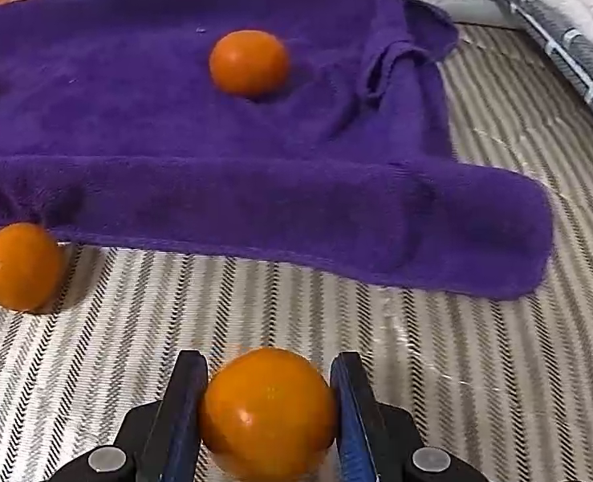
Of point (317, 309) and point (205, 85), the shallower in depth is point (317, 309).
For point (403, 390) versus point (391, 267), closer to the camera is point (403, 390).
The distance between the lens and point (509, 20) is 31 cm.
